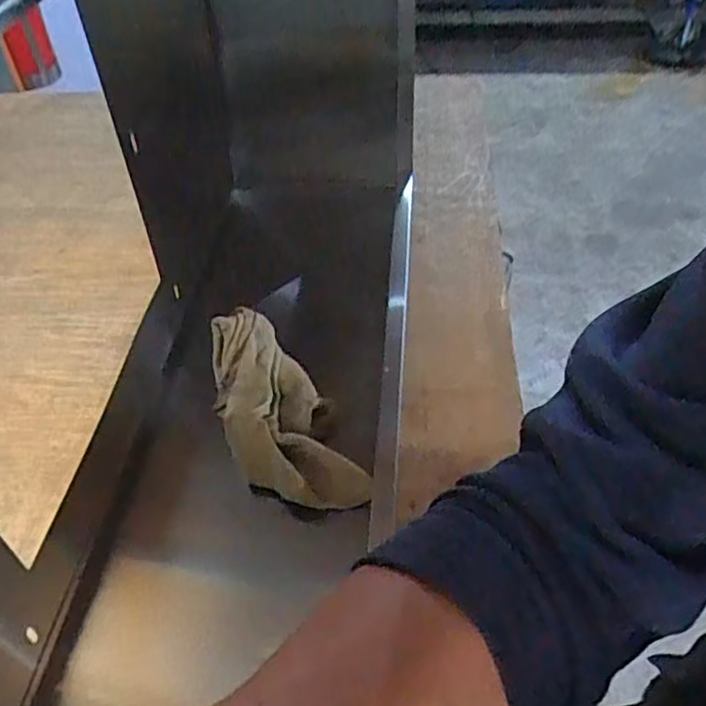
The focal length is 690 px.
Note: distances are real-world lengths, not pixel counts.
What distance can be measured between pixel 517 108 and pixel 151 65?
2.270 m

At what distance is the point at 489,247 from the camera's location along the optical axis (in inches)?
34.35

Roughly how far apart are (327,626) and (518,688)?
0.074 metres

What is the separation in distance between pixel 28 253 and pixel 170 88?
317 mm

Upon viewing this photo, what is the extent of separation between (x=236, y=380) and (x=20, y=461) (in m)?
0.223

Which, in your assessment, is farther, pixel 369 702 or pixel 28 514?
pixel 28 514

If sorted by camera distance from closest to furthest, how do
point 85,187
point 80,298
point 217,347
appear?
point 217,347
point 80,298
point 85,187

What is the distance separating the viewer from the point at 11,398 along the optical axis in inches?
28.41

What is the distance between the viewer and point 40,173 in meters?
1.026

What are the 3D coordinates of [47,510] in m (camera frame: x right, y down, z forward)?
(-0.279, 0.144, 0.629)

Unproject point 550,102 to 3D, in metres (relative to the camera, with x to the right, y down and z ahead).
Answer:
(0.772, -0.982, 2.690)

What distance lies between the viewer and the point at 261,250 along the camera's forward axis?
102.3 cm

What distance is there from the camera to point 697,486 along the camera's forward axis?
235mm

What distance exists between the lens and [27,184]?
101.1cm

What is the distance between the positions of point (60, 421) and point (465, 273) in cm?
48.9

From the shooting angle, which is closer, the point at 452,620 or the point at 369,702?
the point at 369,702

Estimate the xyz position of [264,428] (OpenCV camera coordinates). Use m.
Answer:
(-0.081, 0.070, 0.633)

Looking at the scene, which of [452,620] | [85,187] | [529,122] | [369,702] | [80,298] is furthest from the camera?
[529,122]

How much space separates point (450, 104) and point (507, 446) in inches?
27.21

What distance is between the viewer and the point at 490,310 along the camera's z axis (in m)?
0.811

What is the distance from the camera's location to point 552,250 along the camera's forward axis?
2018mm

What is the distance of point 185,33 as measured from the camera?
699 mm

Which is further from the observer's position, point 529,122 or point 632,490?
point 529,122
